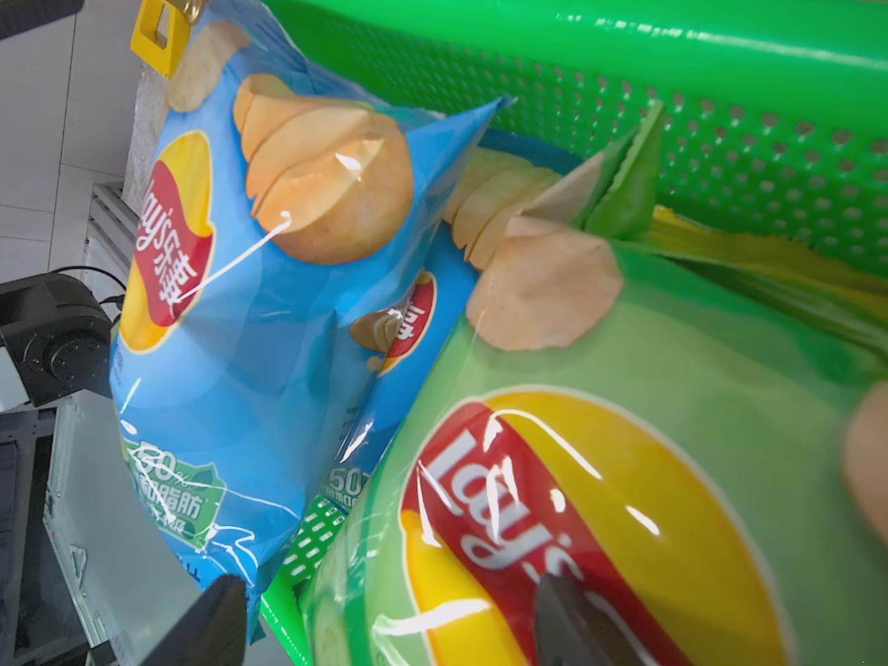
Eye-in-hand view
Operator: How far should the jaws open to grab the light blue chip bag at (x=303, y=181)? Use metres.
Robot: Around 0.098 metres.
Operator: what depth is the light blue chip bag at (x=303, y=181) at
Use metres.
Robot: Around 0.132 metres.
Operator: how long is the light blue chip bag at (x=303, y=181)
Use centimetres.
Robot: Around 17.6 centimetres.
